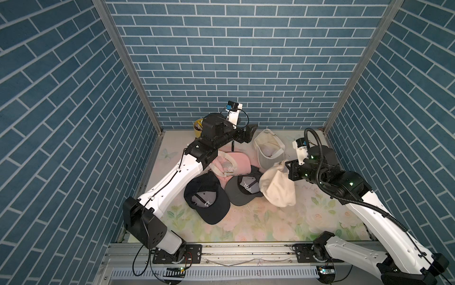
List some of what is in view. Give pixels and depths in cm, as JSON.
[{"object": "black baseball cap", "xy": [220, 202], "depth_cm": 87.9}]
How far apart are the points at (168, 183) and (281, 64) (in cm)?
80.7
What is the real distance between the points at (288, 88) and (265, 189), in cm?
63.2
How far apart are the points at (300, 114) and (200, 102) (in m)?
0.66
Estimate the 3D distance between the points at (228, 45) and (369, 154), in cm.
87.6
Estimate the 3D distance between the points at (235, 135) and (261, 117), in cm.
60.8
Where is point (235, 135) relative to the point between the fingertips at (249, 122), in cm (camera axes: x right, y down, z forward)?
-5.3, 5.9, -7.1
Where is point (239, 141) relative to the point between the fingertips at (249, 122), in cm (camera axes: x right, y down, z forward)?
-4.0, 8.0, -6.2
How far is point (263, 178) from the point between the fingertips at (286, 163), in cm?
13.0
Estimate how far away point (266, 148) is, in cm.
112.9
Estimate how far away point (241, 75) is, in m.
0.96
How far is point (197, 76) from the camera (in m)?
0.96
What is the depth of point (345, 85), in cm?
101.2
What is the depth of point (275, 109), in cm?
113.5
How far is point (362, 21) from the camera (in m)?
0.77
